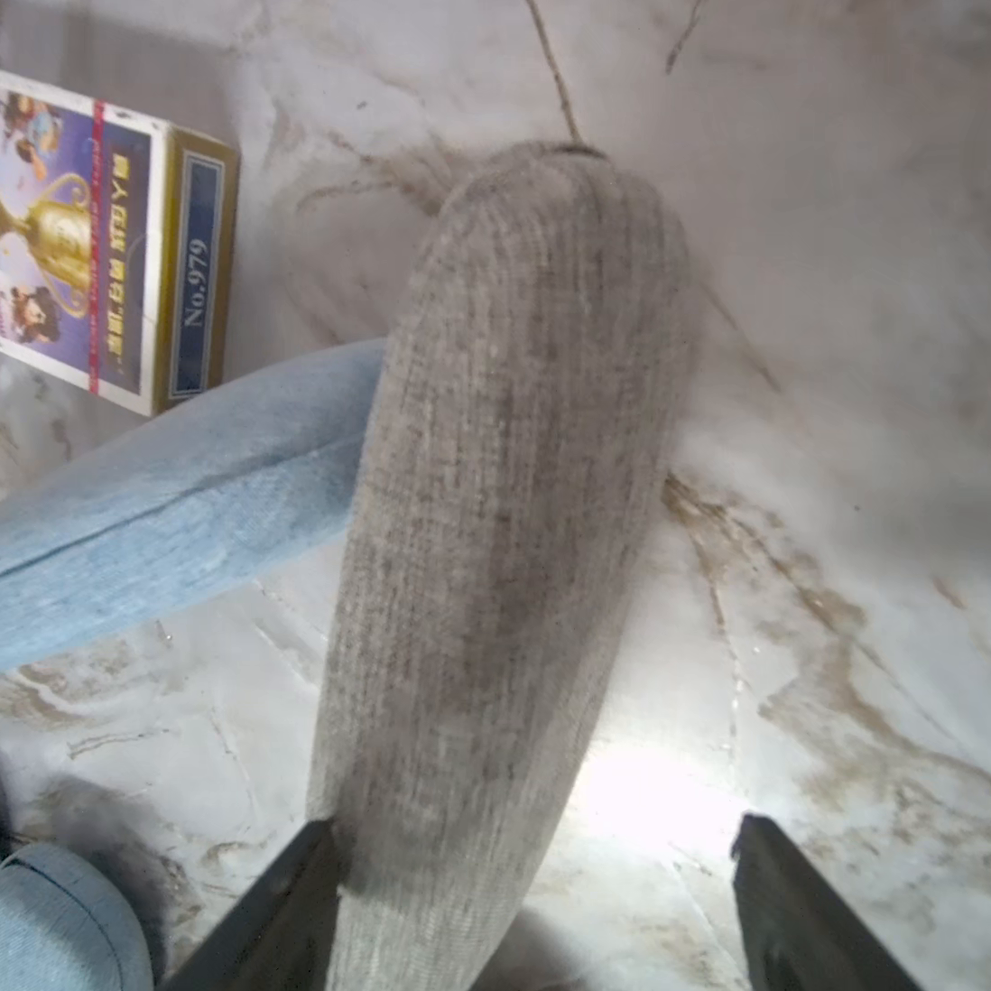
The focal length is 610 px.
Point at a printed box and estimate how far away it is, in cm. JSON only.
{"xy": [63, 206], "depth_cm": 13.6}
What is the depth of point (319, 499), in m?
0.10
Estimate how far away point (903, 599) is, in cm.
11.8
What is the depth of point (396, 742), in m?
0.09
